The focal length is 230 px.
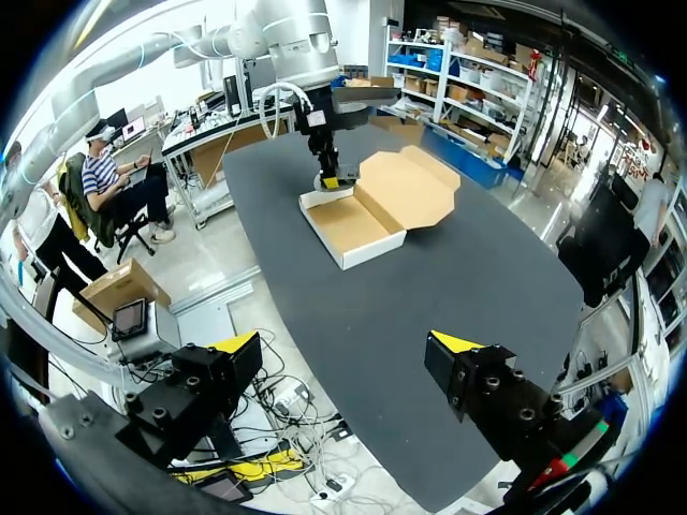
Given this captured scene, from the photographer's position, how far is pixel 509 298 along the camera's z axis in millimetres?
372

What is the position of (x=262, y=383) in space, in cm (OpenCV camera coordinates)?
(-38.5, 58.0, 87.8)

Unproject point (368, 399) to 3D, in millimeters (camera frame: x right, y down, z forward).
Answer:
(32, 199, 272)

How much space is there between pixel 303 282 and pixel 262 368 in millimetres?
791

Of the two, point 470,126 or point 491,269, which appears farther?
point 470,126

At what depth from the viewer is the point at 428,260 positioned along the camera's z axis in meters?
0.431

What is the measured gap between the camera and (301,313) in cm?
35.4

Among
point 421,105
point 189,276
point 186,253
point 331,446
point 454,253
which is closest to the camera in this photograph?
point 454,253

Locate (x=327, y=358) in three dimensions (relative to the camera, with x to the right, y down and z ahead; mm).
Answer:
(-26, 149, 309)

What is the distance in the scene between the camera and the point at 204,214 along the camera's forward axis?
1.473 metres

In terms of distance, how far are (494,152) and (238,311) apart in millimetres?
2973

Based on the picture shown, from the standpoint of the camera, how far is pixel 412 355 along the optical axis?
0.313 m

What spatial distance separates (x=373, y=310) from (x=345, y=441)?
794 mm

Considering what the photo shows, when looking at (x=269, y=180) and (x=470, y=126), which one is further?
(x=470, y=126)

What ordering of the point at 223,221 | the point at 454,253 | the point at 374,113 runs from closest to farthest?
the point at 454,253 → the point at 223,221 → the point at 374,113

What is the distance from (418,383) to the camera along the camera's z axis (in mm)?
285

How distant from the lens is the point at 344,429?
768 millimetres

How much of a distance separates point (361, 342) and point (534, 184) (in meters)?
3.432

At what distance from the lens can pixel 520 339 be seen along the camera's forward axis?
0.316 metres

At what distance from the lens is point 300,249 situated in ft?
1.441

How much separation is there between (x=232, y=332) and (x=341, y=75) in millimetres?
2575

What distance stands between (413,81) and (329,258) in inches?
135.70

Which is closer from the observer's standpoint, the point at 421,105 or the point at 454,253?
the point at 454,253
